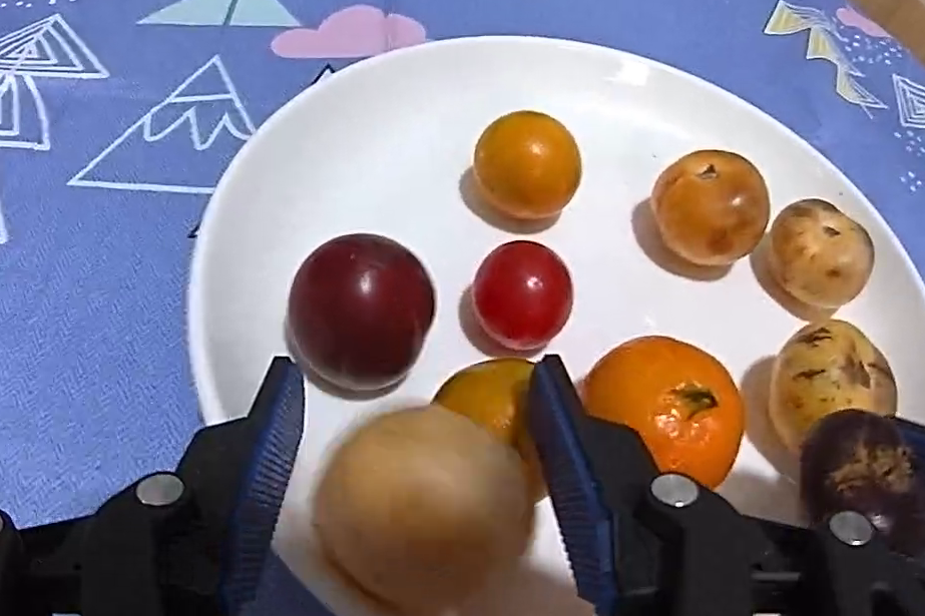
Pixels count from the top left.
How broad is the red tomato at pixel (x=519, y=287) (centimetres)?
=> 2.8 cm
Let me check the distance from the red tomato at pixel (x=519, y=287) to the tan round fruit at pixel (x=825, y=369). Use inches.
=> 3.6 in
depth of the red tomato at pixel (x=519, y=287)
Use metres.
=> 0.165 m
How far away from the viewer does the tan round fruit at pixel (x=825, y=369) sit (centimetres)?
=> 14.0 cm
